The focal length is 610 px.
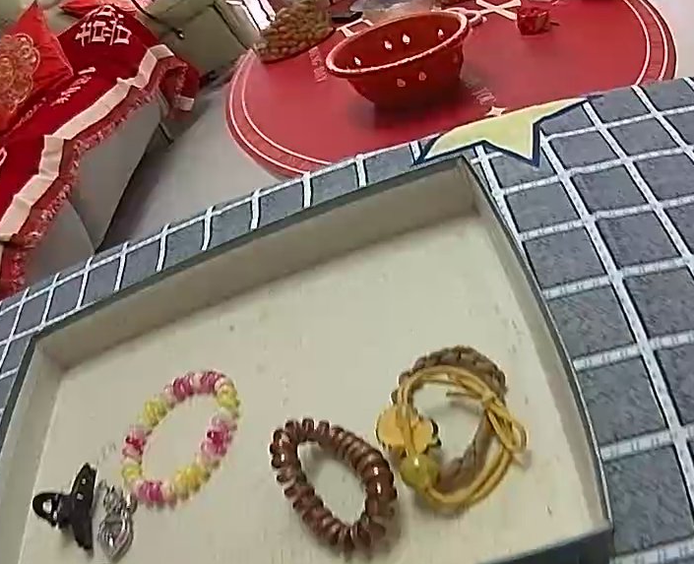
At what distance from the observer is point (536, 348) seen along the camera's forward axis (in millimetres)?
244

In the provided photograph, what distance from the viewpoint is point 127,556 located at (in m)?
0.240

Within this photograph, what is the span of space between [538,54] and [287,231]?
55.1 centimetres

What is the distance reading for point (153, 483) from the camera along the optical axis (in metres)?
0.255

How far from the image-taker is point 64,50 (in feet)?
6.195

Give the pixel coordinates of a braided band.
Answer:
[455,422]

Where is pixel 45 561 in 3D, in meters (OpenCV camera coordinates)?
(-0.155, 0.137, 0.258)

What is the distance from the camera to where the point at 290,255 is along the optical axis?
0.337 meters

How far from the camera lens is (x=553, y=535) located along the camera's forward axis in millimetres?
184

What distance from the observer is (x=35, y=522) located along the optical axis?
28.3cm

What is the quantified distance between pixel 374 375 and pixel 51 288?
0.341 metres

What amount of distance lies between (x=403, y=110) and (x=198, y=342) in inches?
19.07

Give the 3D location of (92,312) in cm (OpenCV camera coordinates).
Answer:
(-15.6, 1.4, 35.2)

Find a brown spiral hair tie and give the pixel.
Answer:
(334,488)

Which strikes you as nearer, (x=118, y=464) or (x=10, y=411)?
(x=118, y=464)

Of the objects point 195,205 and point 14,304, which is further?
point 195,205

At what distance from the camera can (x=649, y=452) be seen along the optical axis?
19.4 centimetres

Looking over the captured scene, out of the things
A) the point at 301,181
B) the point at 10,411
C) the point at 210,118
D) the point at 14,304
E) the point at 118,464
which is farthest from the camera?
the point at 210,118

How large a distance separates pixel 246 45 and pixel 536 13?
1.866 metres
